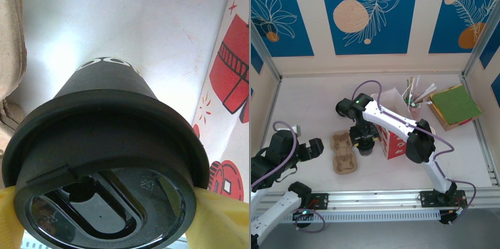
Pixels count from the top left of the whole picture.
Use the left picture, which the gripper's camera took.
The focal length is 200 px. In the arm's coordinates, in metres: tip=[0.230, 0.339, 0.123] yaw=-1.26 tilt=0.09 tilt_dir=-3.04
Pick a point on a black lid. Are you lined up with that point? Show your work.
Black lid: at (103, 181)
Where the gripper would land: (105, 197)
Offset right in the image ≈ 0.000 m
Offset up in the image ≈ 0.025 m
Image right, in the arm's axes = (cos(yaw), sin(yaw)) = (cos(-1.26), sin(-1.26)) = (0.306, -0.952)
Image up, in the arm's axes = (-sin(yaw), cos(yaw)) = (0.952, 0.306)
Move = offset right × image right + offset up × image up = 0.000 × (0.306, -0.952) + 0.025 × (0.952, 0.306) = (0.024, 0.008) m
Target = tip + move = (0.230, 0.339) + (0.024, 0.008) = (0.254, 0.347) m
Length of the move = √(0.024² + 0.008²) = 0.025 m
Lined up (within 0.02 m)? 0.025 ≥ 0.02, so no
